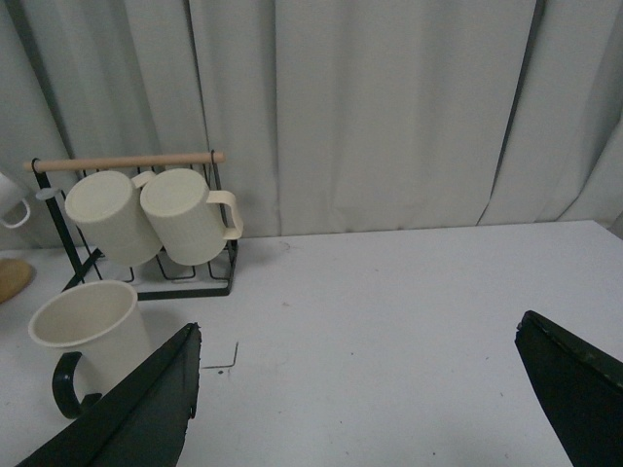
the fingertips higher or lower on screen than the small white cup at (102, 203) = lower
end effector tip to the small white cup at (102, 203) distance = 39 centimeters
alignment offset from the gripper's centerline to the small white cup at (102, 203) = left 23 centimeters; down 10 centimeters
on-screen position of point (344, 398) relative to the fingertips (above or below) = below
